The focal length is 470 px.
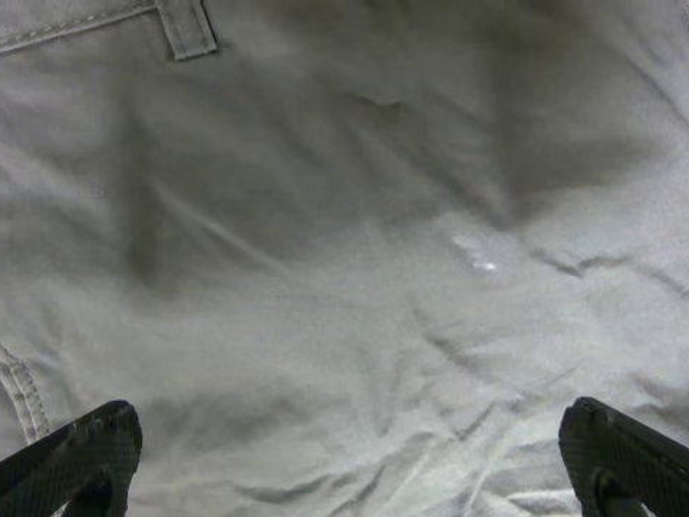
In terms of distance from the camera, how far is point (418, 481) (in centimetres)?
18.6

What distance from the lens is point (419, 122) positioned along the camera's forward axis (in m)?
0.136

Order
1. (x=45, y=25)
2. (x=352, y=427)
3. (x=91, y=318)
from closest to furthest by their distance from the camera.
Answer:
(x=45, y=25) → (x=91, y=318) → (x=352, y=427)

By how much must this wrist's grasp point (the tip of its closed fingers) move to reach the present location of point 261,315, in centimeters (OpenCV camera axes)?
(-2.8, -1.5, 5.8)

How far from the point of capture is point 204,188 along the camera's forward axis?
0.450ft

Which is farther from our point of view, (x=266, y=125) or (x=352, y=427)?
(x=352, y=427)

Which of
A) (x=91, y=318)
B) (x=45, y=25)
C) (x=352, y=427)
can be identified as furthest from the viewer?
(x=352, y=427)

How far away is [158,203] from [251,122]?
36 mm

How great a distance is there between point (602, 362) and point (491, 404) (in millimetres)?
45

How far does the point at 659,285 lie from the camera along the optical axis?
0.165m

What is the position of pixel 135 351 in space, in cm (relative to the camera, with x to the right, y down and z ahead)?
(-6.9, 3.0, 15.4)

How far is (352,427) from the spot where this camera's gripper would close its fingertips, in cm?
8.3

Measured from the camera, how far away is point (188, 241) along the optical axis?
14.2 cm

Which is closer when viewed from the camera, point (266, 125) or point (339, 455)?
point (266, 125)

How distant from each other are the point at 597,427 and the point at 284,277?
0.096 m

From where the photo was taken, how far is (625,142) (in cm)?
14.5

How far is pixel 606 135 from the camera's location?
14.3 centimetres

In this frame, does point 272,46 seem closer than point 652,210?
Yes

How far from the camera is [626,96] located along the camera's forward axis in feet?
0.458

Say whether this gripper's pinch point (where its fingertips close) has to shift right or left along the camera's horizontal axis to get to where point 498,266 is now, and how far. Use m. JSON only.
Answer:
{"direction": "right", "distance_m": 0.051}

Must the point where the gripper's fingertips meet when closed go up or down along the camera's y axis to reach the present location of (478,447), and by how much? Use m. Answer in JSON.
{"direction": "down", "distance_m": 0.041}

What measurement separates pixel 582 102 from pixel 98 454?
152mm

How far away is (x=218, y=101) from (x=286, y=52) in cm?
2.3

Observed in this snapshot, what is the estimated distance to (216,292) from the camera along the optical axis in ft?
0.489

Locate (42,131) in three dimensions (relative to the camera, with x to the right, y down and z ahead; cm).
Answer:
(-8.2, -3.5, 12.7)

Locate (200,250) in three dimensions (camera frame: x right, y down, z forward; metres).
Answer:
(-0.044, -0.002, 0.144)

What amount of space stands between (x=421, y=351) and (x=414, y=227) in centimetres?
4.6
